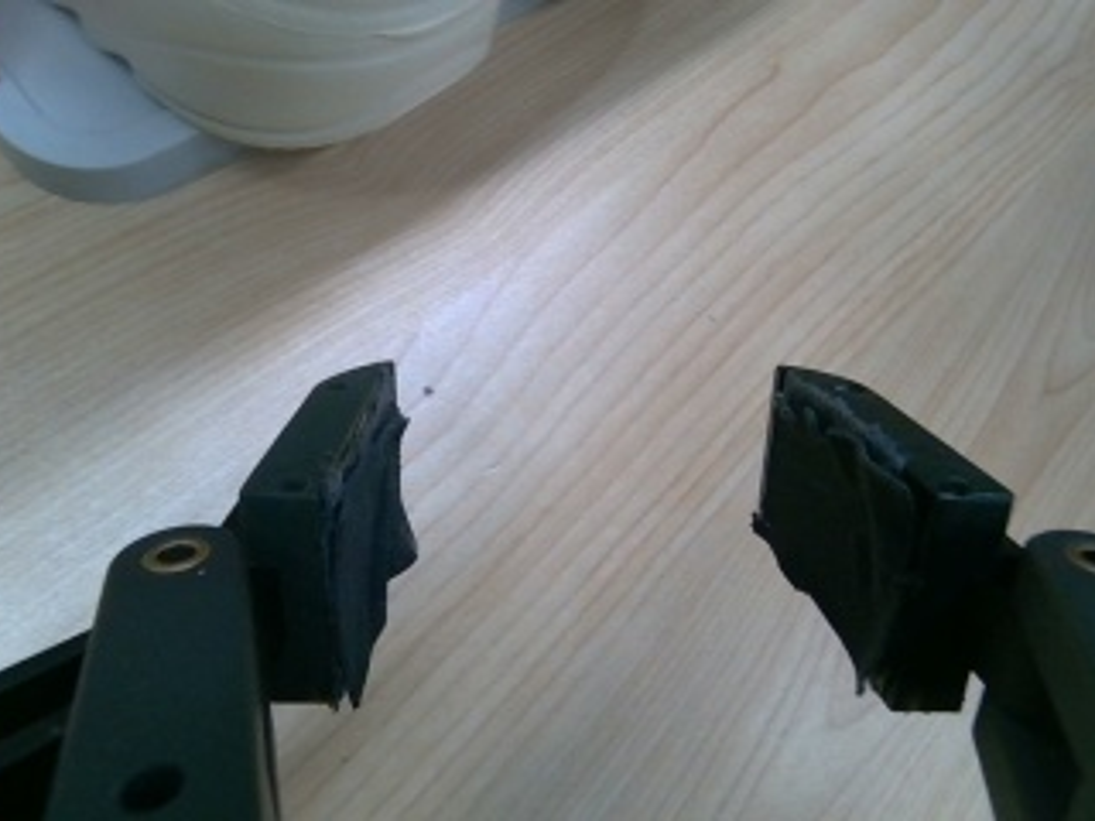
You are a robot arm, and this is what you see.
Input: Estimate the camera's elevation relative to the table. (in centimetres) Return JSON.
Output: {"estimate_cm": 15.5}
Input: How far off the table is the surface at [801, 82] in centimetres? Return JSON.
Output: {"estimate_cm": 0.0}
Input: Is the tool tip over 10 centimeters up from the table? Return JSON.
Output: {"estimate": false}
